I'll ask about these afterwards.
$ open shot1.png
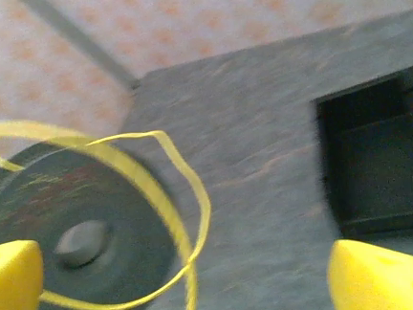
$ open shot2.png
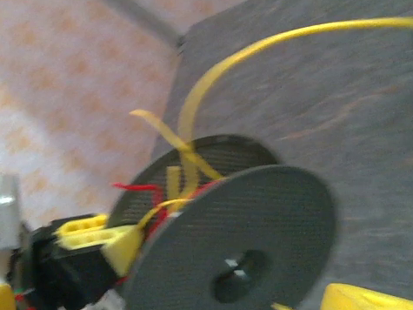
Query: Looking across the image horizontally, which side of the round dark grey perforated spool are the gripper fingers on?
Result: left
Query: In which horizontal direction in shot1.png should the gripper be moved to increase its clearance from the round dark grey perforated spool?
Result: right
